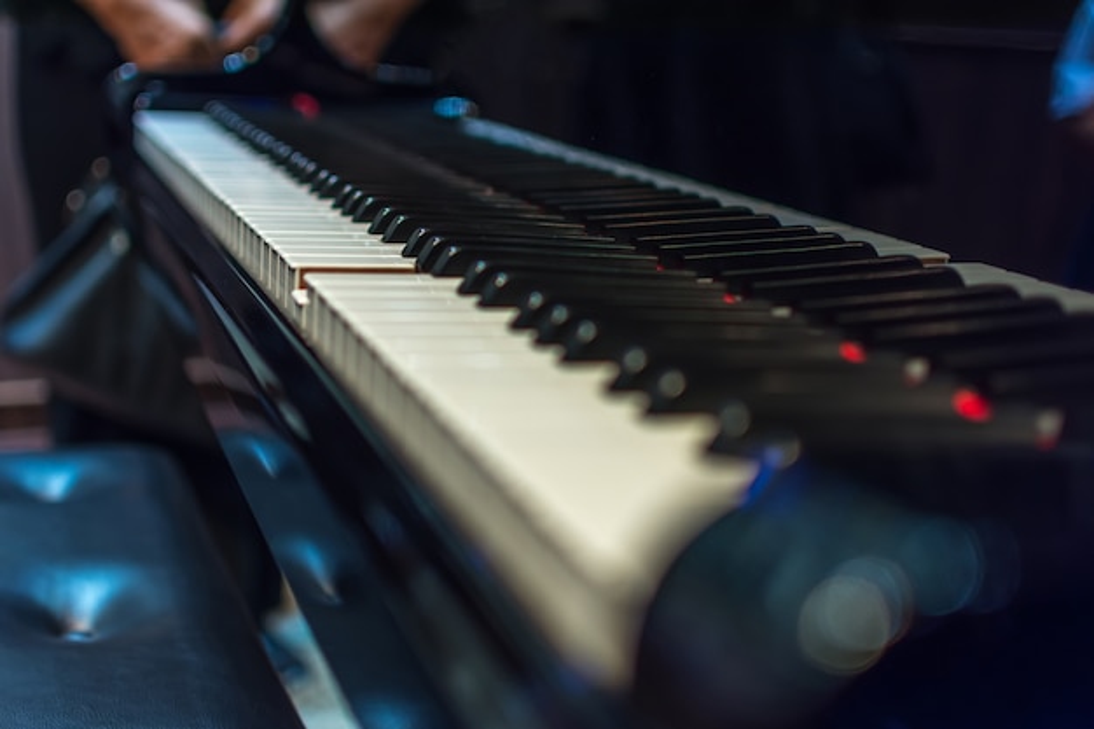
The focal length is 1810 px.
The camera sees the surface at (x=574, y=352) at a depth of 534 millimetres.
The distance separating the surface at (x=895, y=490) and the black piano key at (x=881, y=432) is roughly 35 millimetres.
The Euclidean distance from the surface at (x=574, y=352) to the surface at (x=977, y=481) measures 151 millimetres.
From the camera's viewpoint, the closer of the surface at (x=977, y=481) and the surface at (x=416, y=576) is the surface at (x=977, y=481).
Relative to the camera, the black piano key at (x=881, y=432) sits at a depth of 443 millimetres.
